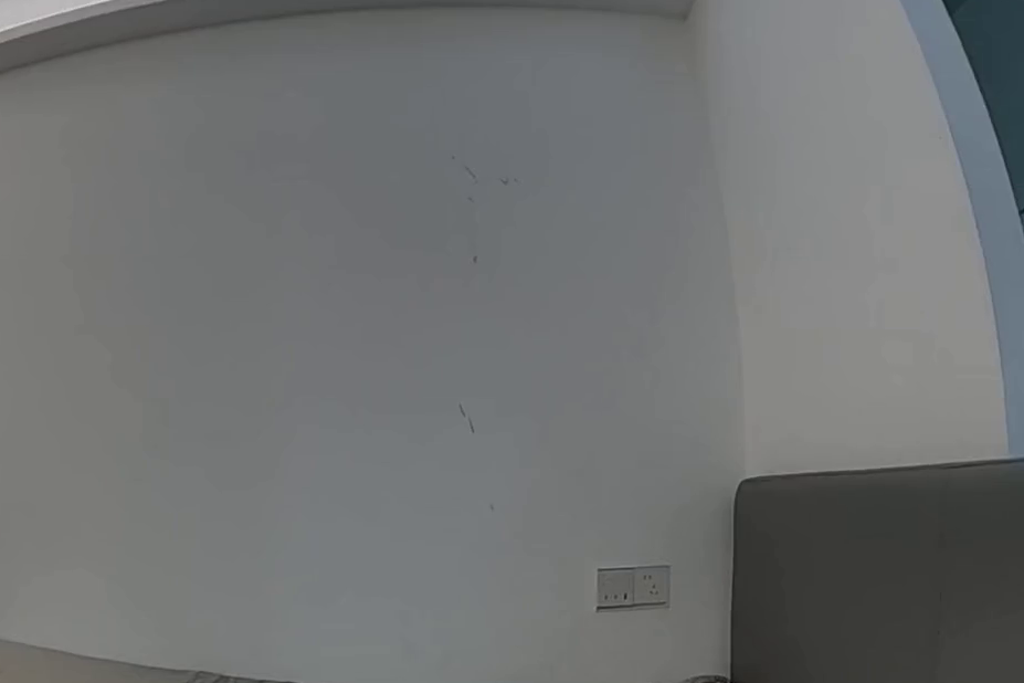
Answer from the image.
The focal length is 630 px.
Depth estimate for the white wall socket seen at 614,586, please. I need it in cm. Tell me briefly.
Approximately 138.1cm.

